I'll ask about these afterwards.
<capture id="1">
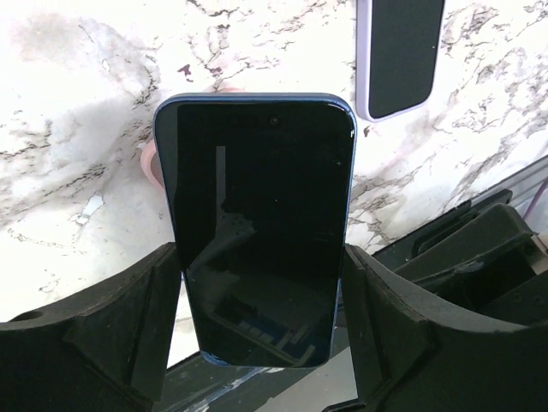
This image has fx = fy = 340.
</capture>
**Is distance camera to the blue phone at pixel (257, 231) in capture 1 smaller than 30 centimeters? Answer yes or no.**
Yes.

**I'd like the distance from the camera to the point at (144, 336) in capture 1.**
10.2 centimeters.

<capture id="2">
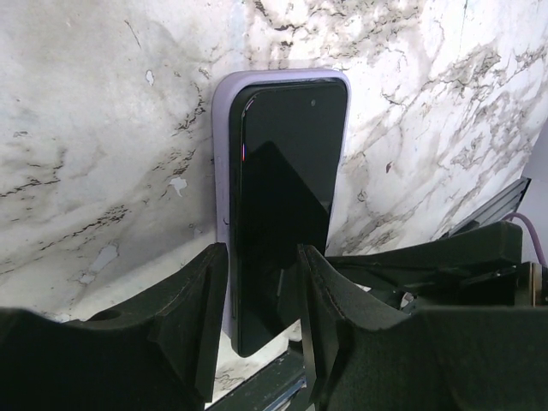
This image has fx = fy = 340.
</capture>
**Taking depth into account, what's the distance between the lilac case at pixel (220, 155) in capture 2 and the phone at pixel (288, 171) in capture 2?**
3.5 centimeters.

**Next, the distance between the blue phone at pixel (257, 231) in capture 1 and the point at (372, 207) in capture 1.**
20.8 centimeters.

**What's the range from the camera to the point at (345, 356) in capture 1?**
41.9 centimeters.

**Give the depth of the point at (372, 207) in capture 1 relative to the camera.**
31.9 centimeters.

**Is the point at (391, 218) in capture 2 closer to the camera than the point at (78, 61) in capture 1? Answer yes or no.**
No.

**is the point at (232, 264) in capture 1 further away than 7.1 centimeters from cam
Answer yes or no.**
Yes.

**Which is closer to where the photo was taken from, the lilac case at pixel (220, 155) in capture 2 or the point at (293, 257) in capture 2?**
The lilac case at pixel (220, 155) in capture 2.

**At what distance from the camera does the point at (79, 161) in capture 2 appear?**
11.2 centimeters.

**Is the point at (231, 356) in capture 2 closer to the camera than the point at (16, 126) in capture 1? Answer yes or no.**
No.

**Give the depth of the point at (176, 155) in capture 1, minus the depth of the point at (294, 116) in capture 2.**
-2.6 centimeters.

